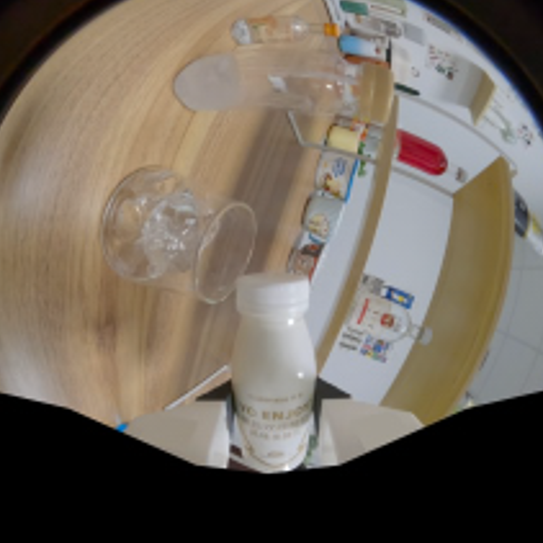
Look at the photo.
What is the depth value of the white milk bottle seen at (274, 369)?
That's 0.092 m.
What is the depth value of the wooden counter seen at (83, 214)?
That's 0.096 m.
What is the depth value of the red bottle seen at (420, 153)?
That's 0.167 m.
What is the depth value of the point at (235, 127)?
That's 0.199 m.
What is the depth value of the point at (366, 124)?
That's 0.539 m.
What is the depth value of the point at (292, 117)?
That's 0.296 m.
